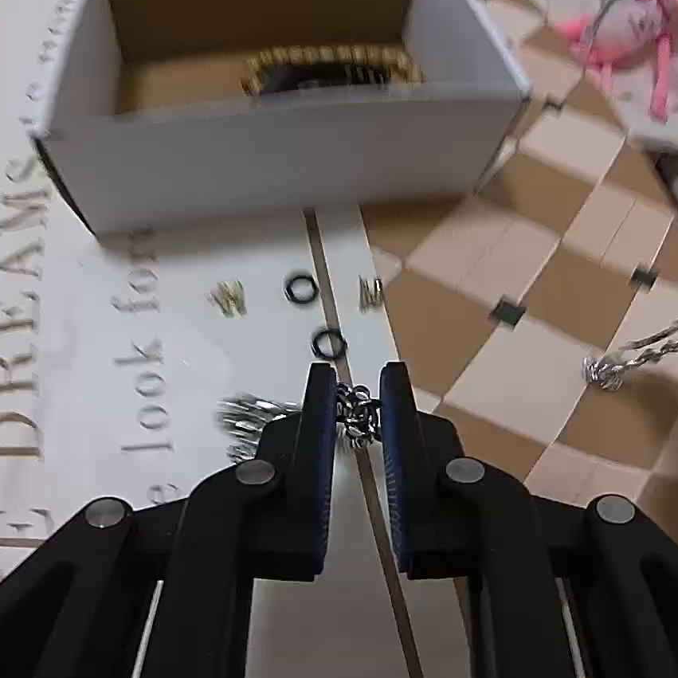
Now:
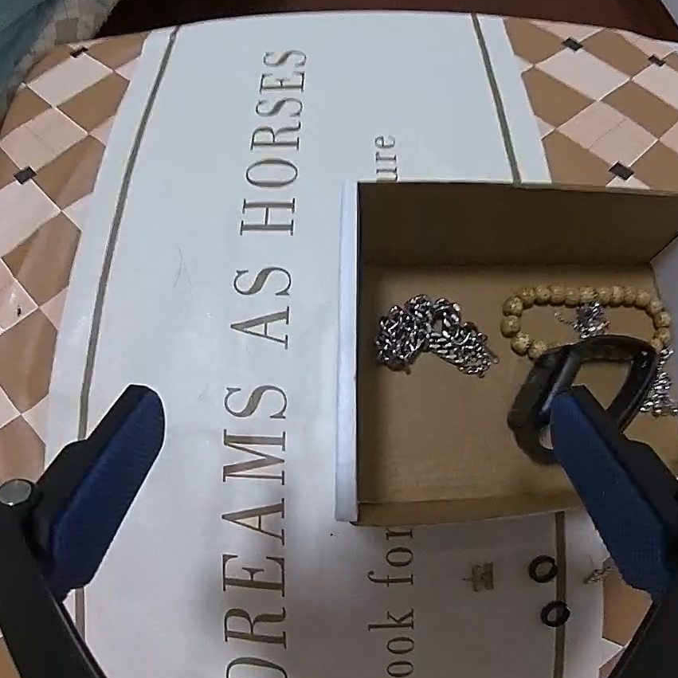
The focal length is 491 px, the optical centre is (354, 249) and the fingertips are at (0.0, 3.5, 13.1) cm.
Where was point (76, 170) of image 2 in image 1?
out of view
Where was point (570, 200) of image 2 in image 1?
out of view
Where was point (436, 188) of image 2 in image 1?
out of view
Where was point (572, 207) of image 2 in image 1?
out of view
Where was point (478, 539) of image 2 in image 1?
[225, 257]
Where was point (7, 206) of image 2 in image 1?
out of view
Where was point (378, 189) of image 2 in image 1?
out of view
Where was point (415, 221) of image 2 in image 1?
[164, 6]
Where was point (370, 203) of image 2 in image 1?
out of view
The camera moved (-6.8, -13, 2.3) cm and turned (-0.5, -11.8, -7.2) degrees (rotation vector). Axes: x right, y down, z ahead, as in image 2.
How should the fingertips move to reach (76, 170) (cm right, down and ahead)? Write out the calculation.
Match in image 1: out of view, so can't triangulate
Estimated depth ≈ 26.9 cm
Right of the camera ≈ -17.4 cm
Down from the camera ≈ -4.9 cm
Offset = (right, down, depth) - fingertips = (-17.4, -4.9, 26.9) - (0.0, 3.5, 13.1) = (-17.4, -8.4, 13.8) cm
Would closing now pinch that exact spot? no
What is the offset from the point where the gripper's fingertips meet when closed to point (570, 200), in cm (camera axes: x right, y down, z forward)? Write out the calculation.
Match in image 1: out of view, so can't triangulate
Estimated depth ≈ 18.9 cm
Right of the camera ≈ 9.0 cm
Down from the camera ≈ -2.0 cm
Offset = (right, down, depth) - fingertips = (9.0, -2.0, 18.9) - (0.0, 3.5, 13.1) = (9.0, -5.5, 5.8) cm
Would closing now pinch that exact spot? no
